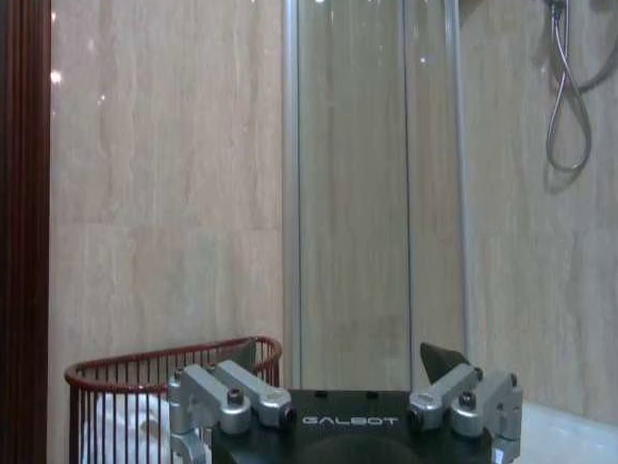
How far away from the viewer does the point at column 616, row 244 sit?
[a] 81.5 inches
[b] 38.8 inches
[b] 38.8 inches

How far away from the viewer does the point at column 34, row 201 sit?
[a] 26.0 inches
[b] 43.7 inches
[a] 26.0 inches

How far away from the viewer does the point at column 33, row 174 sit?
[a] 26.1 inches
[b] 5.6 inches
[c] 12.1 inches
[a] 26.1 inches

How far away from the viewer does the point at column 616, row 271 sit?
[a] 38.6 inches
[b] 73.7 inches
[a] 38.6 inches

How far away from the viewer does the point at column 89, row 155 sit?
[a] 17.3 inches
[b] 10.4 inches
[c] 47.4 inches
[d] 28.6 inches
[d] 28.6 inches

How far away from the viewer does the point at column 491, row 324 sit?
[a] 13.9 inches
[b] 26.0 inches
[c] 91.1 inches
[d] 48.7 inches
[d] 48.7 inches

